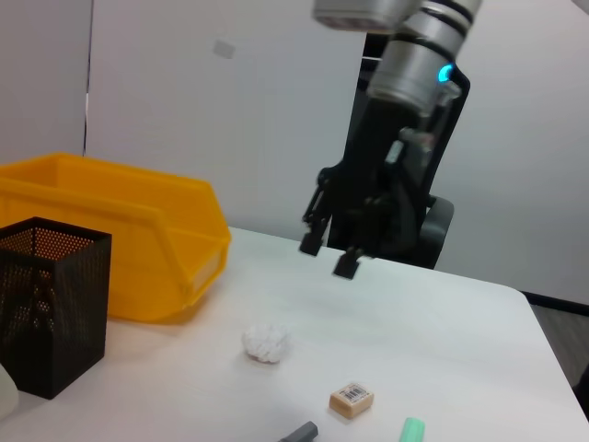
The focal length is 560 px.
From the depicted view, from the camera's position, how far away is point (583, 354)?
2.437 meters

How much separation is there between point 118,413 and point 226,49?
56.8 centimetres

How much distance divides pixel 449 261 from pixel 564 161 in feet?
2.216

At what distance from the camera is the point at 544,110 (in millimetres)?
2460

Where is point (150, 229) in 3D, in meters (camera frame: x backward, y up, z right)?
(-0.494, -0.006, -0.121)

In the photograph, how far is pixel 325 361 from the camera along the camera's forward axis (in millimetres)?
521

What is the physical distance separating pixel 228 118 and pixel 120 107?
0.164 meters

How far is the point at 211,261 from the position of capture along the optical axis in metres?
0.575

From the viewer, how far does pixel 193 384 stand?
45.5 centimetres

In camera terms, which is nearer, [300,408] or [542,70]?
[300,408]

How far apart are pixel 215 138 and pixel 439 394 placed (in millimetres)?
518

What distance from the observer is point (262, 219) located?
89.2cm

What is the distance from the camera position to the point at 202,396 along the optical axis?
1.451 ft

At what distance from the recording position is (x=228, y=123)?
85.1cm

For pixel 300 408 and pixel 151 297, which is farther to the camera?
pixel 151 297

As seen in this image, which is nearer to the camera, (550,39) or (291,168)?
(291,168)

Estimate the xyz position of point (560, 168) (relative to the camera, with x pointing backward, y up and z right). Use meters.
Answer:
(-2.542, 0.247, 1.225)

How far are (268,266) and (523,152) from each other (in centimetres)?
212.5

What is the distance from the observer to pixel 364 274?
756 millimetres

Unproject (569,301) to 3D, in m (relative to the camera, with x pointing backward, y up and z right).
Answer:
(-2.732, -0.379, 1.356)

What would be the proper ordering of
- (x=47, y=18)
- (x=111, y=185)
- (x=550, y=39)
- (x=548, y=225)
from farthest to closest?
(x=548, y=225), (x=550, y=39), (x=47, y=18), (x=111, y=185)

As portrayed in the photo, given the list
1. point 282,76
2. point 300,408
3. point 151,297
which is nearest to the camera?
point 300,408

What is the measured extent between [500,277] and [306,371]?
2.442 meters
